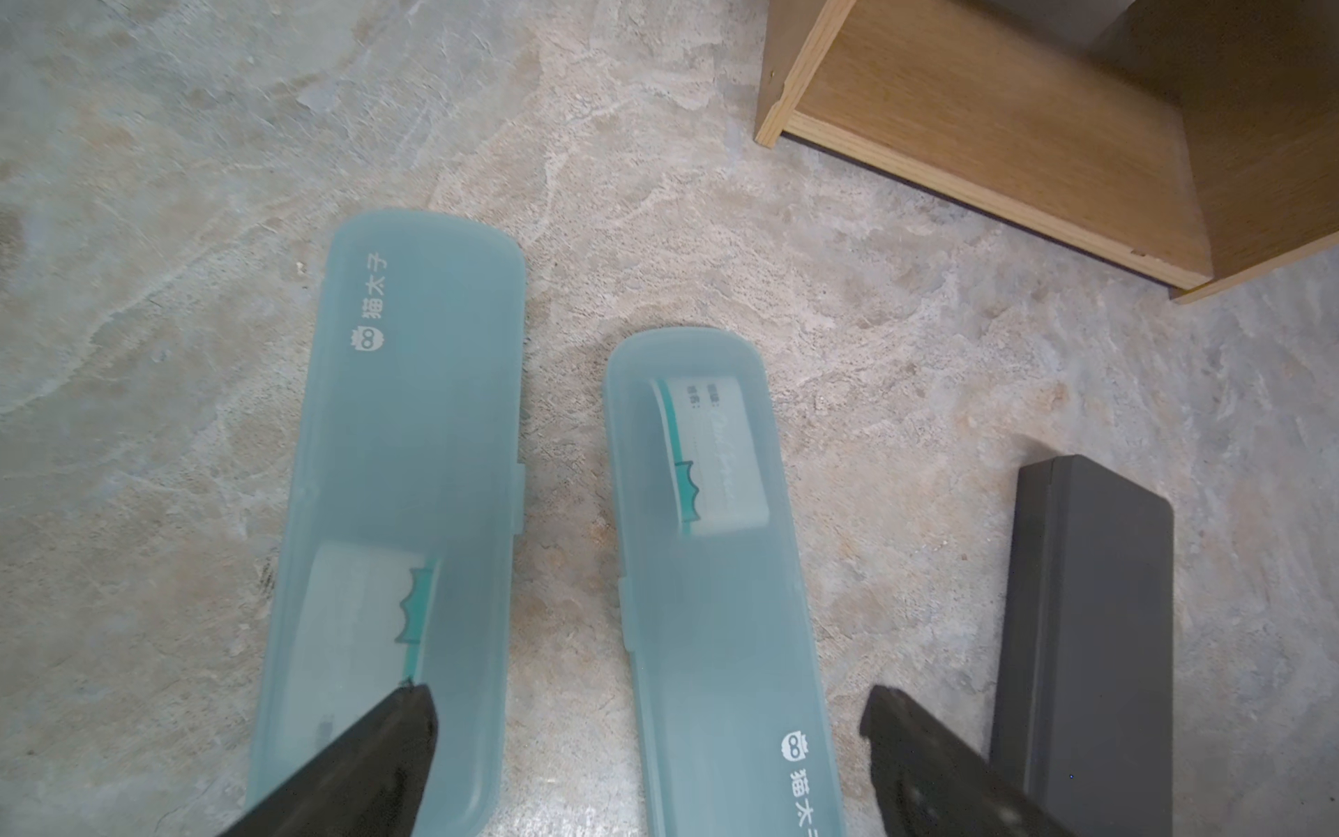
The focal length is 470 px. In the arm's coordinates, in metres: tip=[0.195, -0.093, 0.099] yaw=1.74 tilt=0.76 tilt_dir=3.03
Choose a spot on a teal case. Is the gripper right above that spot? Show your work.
Teal case: at (392, 591)
Where the gripper would land: (593, 637)
Offset right in the picture ~ -0.070 m
Offset up in the picture ~ 0.018 m
Picture right, in the arm's axes = (cos(yaw), sin(yaw)) = (cos(1.74), sin(1.74)) = (-0.168, 0.986)
Picture up, in the arm's axes = (-sin(yaw), cos(yaw)) = (-0.986, -0.168)
Move = offset right * picture right + offset up * picture up = -0.070 * (-0.168, 0.986) + 0.018 * (-0.986, -0.168) = (-0.006, -0.072) m
Goal = tip + move = (0.195, -0.093) + (-0.006, -0.072) = (0.189, -0.165) m
Length of the move = sqrt((-0.006)**2 + (-0.072)**2) = 0.072 m
Lined up (within 0.02 m)? 0.072 >= 0.02, so no
